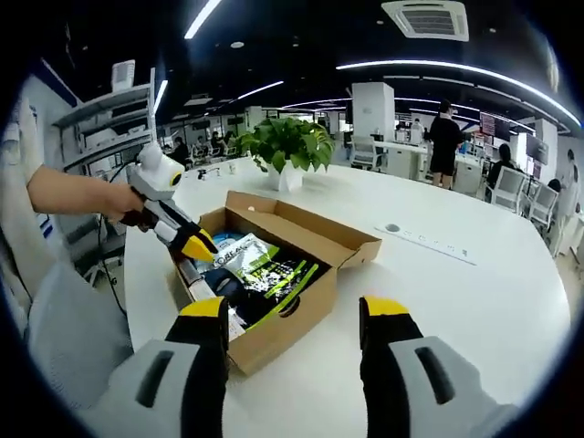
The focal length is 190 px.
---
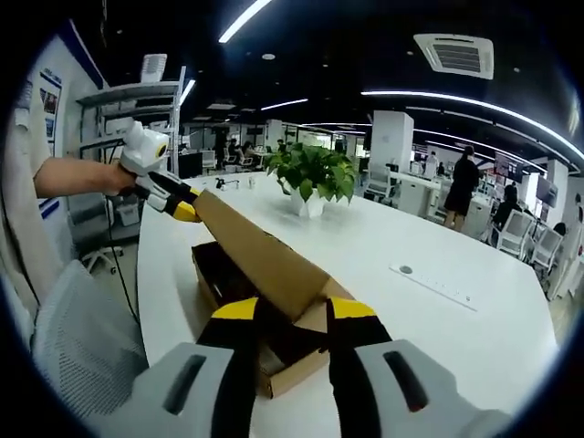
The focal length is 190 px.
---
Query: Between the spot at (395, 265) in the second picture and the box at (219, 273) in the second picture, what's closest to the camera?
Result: the box at (219, 273) in the second picture
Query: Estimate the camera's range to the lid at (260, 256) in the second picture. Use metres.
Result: 0.14 m
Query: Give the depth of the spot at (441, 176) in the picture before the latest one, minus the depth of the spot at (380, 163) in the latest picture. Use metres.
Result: -3.07 m
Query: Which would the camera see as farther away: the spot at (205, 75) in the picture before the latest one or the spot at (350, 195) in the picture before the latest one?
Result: the spot at (205, 75) in the picture before the latest one
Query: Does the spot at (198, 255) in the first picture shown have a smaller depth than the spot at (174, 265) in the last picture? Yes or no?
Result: yes
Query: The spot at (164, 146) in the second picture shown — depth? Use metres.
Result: 0.25 m
